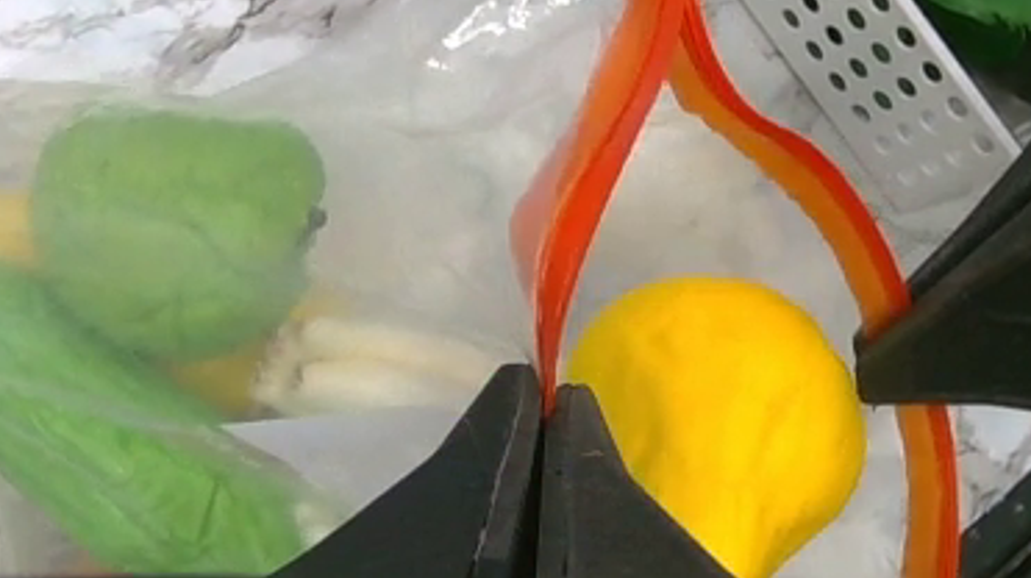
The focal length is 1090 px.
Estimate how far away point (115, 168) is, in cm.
30.0
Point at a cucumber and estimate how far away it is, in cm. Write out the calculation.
Position in the image: (87, 429)
Edge pixels: (33, 499), (141, 365)
Size in the image = √((141 - 33)² + (499 - 365)²) = 172 px
Real size ≈ 4.4 cm
Distance from the camera = focal length · real size / size in the image = 1090 · 4.4 / 172 = 27.9 cm
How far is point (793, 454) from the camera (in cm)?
22.5
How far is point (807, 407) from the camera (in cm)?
22.9
